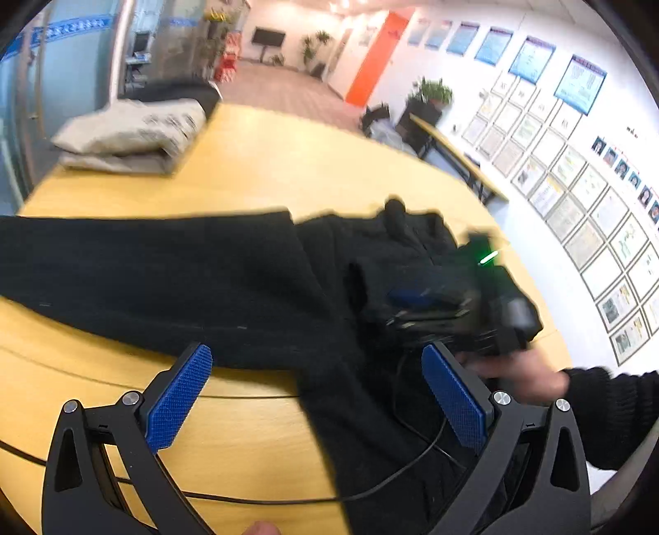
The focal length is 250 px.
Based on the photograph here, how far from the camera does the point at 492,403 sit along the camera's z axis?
0.064m

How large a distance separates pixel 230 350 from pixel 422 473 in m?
0.244

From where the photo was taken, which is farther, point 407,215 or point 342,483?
point 407,215

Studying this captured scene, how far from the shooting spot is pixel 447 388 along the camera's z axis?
86 mm

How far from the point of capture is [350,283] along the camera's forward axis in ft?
1.054

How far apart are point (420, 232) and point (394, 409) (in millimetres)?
350

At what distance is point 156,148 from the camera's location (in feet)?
1.066

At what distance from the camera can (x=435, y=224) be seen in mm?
503

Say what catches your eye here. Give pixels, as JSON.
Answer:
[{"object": "black fleece jacket", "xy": [230, 288]}, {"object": "thin black cable", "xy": [258, 503]}, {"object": "yellow wooden table", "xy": [288, 165]}]

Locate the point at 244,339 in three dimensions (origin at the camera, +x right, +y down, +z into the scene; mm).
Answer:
(-75, 64, 231)

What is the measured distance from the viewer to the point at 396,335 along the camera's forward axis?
23.9 cm

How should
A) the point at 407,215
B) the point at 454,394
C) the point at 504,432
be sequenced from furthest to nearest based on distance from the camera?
the point at 407,215 → the point at 454,394 → the point at 504,432

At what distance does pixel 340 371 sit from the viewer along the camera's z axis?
240mm

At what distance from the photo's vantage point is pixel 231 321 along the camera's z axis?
9.37 inches

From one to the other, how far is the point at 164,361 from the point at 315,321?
0.163 m

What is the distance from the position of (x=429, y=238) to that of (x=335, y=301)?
29.0 centimetres

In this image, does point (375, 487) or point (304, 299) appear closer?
point (375, 487)

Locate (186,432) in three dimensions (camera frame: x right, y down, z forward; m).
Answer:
(-0.124, 0.145, 0.174)
